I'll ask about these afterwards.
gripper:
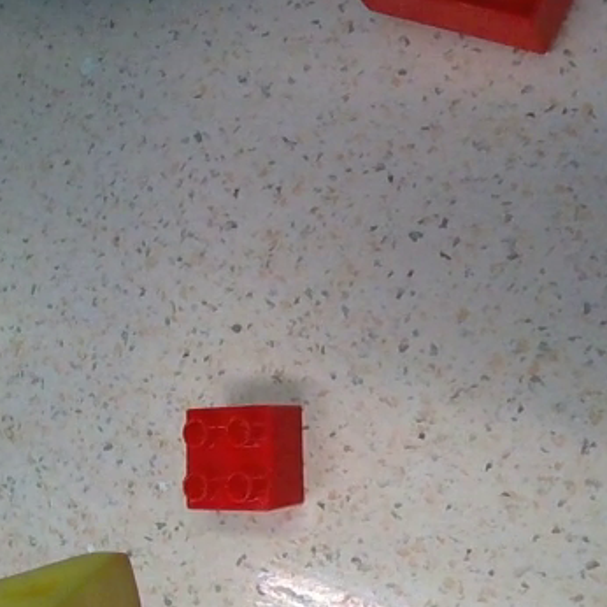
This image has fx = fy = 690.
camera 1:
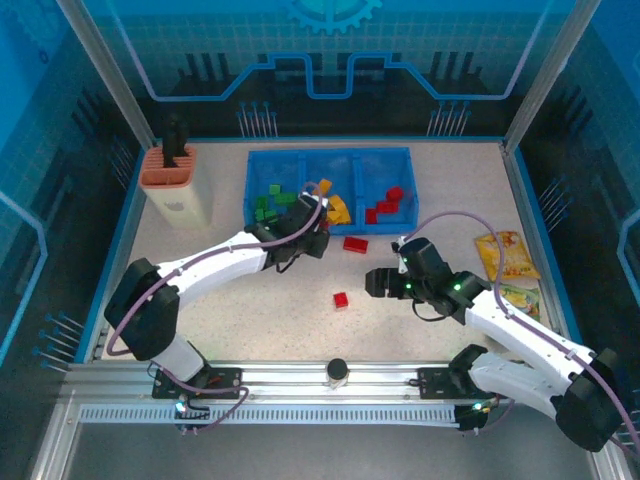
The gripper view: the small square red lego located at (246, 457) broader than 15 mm Yes
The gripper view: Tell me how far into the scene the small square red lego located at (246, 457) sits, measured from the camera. 207 mm
